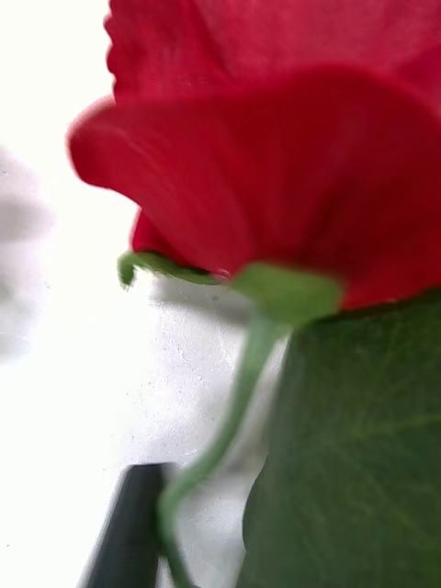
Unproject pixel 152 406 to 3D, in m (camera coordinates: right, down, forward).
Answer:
(-0.018, 0.031, 0.100)

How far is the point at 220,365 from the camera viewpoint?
0.099 metres

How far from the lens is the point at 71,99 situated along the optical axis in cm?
9.3

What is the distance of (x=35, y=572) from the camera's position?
105mm

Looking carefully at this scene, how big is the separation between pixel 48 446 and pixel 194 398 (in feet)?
0.145

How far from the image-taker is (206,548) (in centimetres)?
10.2

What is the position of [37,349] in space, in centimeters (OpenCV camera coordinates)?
(-4.9, 1.5, 9.9)

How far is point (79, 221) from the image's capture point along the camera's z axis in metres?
0.096

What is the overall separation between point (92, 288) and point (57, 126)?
0.043 meters

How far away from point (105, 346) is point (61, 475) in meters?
0.040

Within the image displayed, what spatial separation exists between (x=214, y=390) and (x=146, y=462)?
2.9 centimetres

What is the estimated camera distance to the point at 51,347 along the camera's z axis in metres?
0.099

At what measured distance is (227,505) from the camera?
0.100 meters

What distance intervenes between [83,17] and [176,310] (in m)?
0.079

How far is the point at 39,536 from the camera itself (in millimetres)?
104

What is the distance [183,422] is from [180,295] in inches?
1.39

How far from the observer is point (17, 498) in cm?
10.3

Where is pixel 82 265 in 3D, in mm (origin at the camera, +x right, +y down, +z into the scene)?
(-36, -8, 97)
